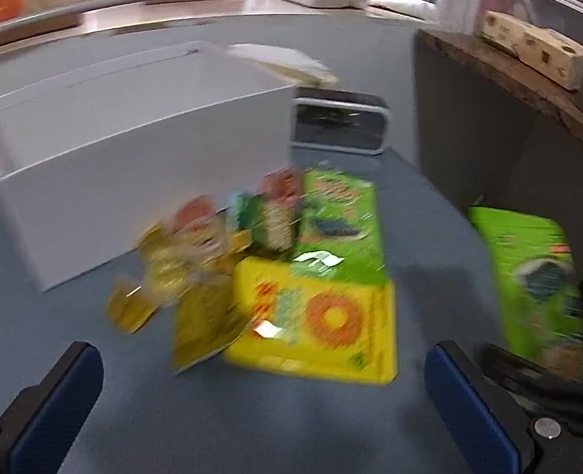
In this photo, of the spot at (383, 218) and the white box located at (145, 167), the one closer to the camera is the white box located at (145, 167).
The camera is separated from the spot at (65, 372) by 8.4 centimeters.
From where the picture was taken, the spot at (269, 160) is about 40.2 centimeters away.
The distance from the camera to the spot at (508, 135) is 113.7 centimeters.
